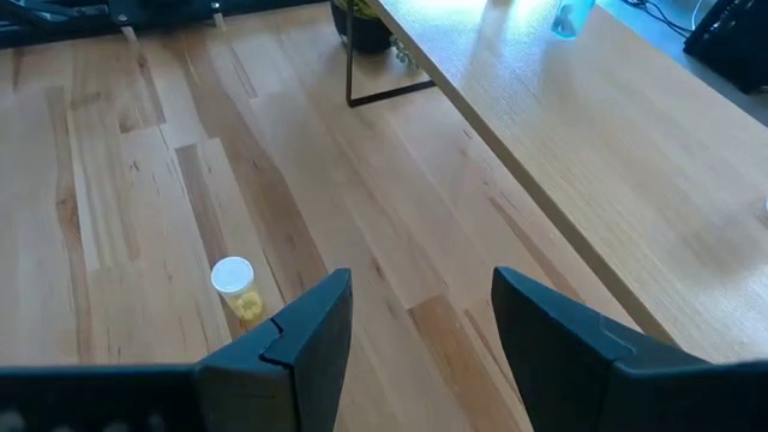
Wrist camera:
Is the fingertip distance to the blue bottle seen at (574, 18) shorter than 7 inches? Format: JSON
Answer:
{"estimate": false}
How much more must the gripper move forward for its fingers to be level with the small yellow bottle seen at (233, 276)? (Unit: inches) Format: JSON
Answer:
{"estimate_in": 5.2}
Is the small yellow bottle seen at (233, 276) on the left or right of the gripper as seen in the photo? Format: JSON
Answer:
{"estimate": "left"}
